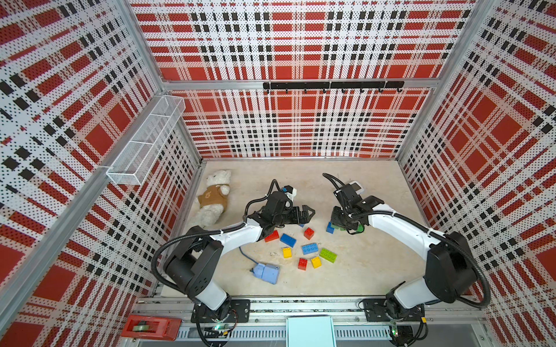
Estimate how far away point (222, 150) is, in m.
1.233
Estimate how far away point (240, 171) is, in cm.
119.2
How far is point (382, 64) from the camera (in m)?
0.869
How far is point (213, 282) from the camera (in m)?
0.558
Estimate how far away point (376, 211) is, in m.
0.584
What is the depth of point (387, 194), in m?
1.089
